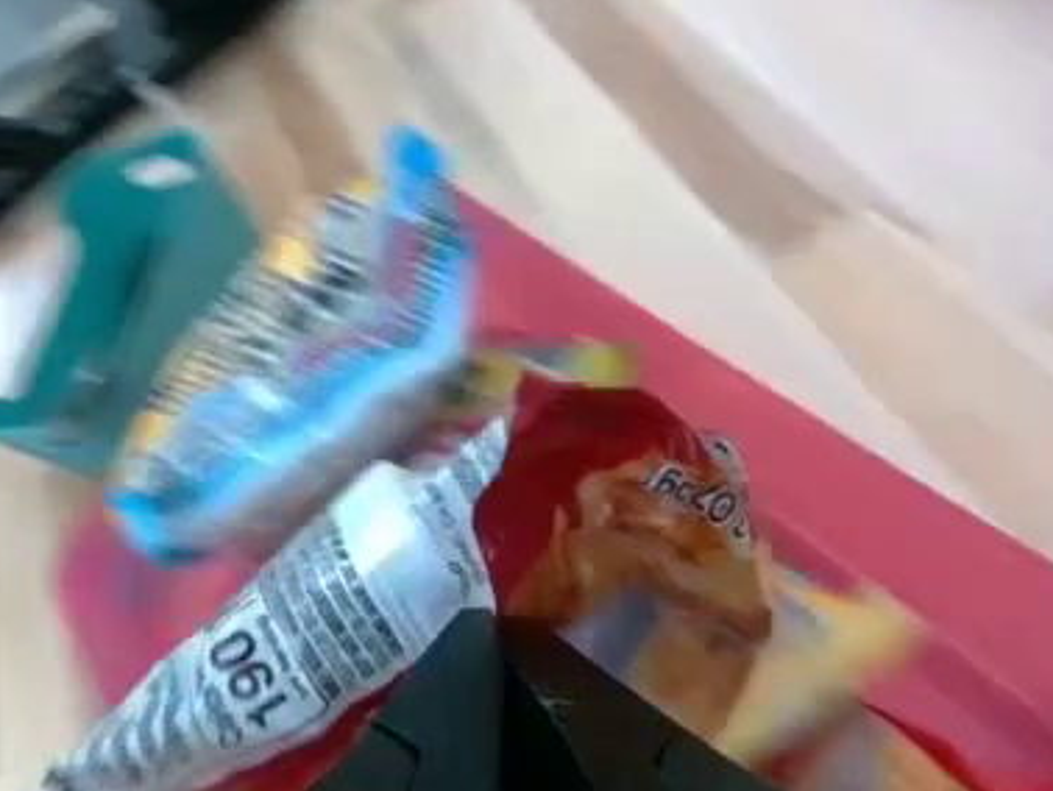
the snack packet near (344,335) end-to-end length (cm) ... 10.6
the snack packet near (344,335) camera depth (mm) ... 226
